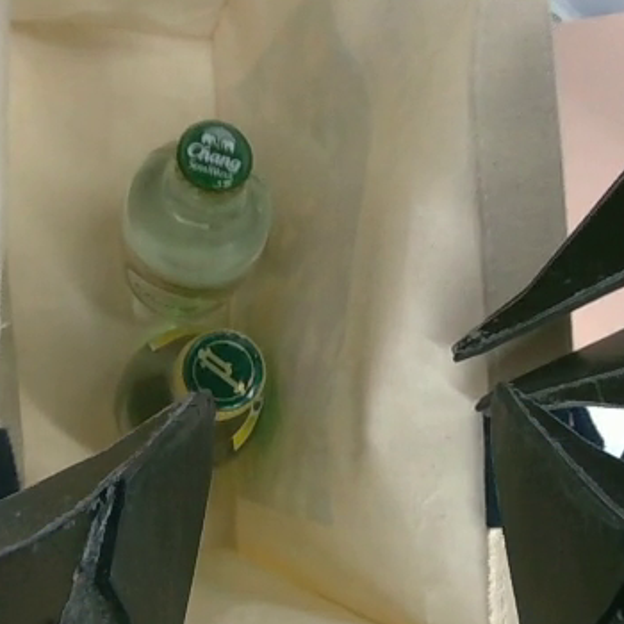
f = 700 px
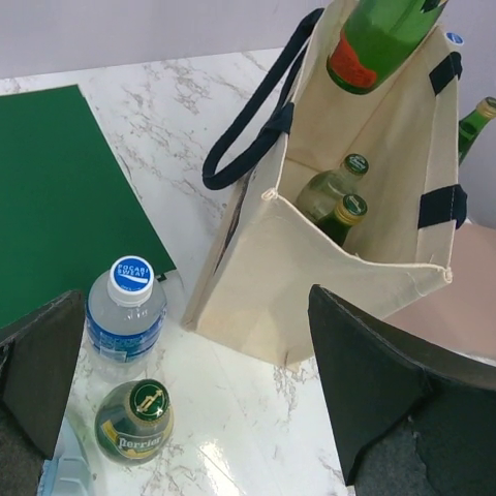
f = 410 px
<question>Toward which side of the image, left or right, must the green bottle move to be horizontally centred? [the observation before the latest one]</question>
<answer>right</answer>
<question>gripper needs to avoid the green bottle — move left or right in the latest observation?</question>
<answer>left</answer>
